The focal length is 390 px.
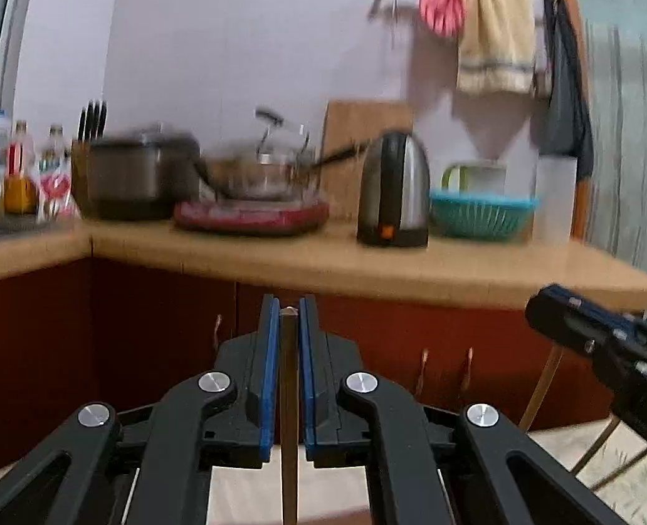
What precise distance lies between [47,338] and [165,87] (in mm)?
996

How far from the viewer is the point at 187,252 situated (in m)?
0.659

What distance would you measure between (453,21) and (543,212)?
0.558 metres

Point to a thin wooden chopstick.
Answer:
[289, 460]

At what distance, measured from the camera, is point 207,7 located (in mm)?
1113

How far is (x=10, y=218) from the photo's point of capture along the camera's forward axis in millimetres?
794

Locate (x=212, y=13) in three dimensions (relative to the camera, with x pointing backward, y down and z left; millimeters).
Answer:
(-1114, -870, 382)

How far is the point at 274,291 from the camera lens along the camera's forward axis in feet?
2.086

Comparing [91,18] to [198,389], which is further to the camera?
[91,18]

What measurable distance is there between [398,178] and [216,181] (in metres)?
0.408

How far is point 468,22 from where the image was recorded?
2.831 ft

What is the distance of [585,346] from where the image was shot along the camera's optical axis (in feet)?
0.430

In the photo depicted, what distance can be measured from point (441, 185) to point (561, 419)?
625 mm

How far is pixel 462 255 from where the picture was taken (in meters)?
0.713

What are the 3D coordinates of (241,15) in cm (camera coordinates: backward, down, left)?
(-109.4, -82.9, 26.9)

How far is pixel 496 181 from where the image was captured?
862 mm

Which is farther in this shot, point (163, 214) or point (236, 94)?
point (236, 94)

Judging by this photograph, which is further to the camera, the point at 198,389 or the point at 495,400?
the point at 495,400
